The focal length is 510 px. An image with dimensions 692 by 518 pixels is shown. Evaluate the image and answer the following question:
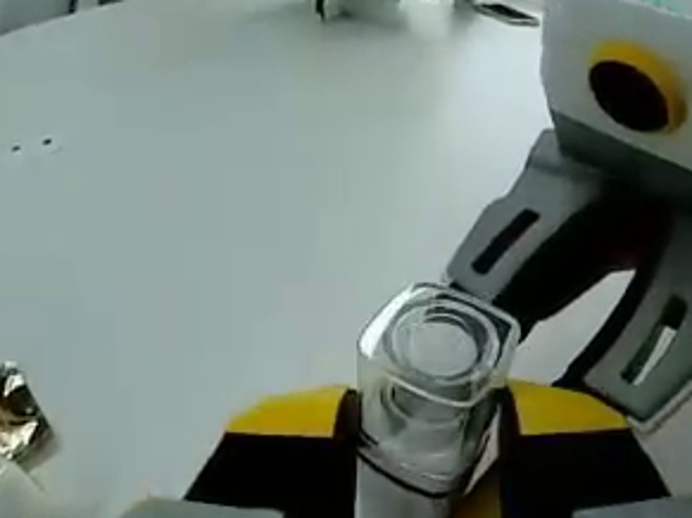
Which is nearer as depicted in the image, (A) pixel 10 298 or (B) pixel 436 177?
(A) pixel 10 298

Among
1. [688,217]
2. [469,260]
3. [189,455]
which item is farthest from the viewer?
[189,455]

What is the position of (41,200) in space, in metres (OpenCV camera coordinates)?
(-0.241, -0.032, 0.343)

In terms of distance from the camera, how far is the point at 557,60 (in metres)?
0.114

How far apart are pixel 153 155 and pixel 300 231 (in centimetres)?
16.9

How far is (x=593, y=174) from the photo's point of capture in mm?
144

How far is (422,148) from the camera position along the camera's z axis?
1.391 ft

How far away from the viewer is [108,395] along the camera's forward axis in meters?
0.221

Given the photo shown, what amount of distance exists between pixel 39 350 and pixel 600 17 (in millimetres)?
289

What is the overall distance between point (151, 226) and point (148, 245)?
2.1 centimetres

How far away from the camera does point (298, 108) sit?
1.590 ft

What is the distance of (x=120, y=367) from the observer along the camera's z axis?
9.25 inches

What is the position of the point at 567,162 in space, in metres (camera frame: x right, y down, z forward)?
(0.072, -0.030, 0.151)

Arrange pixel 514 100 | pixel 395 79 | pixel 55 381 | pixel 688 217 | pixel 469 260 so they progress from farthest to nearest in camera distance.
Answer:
pixel 395 79 → pixel 514 100 → pixel 55 381 → pixel 469 260 → pixel 688 217

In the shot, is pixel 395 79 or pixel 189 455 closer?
pixel 189 455

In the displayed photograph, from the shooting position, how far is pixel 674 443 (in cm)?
19.2

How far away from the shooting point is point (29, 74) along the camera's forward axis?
56.7cm

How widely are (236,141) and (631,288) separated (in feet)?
1.196

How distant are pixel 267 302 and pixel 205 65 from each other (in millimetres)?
428

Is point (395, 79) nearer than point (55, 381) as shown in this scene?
No

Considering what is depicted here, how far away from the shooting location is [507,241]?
0.157 meters

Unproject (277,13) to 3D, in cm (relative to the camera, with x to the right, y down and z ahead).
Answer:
(-13.8, -43.7, 83.2)

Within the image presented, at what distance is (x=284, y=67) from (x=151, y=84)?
0.546 feet
